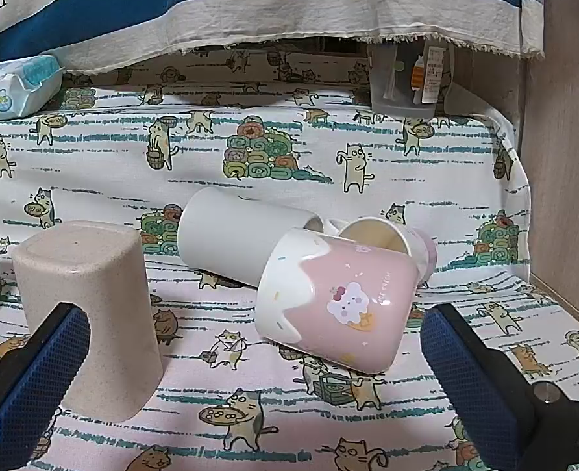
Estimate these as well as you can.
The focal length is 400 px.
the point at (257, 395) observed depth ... 23.8 cm
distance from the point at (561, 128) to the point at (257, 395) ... 37.9 cm
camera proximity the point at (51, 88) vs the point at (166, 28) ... The point at (166, 28)
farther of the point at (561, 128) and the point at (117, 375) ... The point at (561, 128)
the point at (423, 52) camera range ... 35.5 cm
